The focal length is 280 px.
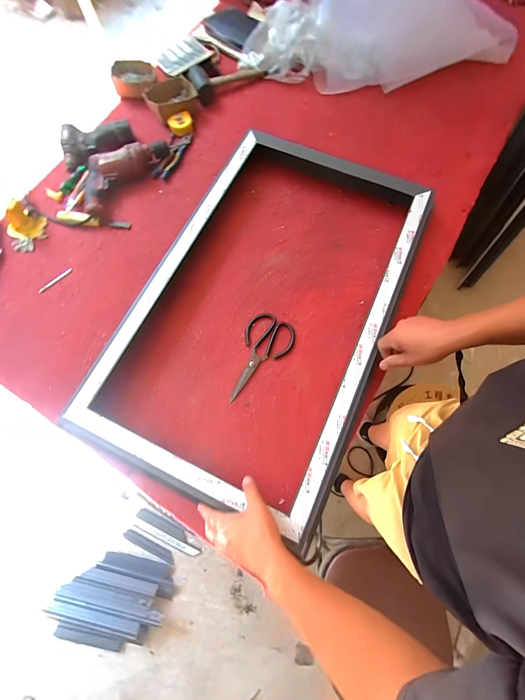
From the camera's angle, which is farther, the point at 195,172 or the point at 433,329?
the point at 195,172

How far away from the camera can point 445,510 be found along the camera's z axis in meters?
0.267

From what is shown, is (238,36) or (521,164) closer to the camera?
(238,36)

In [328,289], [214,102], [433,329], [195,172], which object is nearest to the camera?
[433,329]

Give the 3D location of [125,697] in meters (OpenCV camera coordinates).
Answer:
(-0.531, 1.351, 1.079)

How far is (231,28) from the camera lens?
1064 millimetres

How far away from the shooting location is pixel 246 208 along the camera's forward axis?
76.1 centimetres

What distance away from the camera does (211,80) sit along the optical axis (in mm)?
958

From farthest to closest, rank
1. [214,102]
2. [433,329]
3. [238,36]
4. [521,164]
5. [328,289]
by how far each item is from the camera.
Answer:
1. [521,164]
2. [238,36]
3. [214,102]
4. [328,289]
5. [433,329]

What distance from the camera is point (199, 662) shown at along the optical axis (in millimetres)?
1120

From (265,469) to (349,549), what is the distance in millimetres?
559

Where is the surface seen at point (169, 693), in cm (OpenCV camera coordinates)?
(-36.4, 135.0, 109.0)

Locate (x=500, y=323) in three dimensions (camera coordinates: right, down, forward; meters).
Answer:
(0.368, -0.041, 0.428)

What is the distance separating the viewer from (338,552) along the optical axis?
35.01 inches

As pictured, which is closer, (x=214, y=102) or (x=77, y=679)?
(x=214, y=102)

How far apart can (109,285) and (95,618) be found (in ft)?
4.271

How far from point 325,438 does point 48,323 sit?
27.93 inches

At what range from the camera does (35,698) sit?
1098 mm

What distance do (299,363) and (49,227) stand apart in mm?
791

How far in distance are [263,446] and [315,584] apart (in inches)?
10.36

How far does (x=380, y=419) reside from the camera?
51.08 inches

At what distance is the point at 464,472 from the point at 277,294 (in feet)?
1.716

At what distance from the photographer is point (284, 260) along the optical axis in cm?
73.4
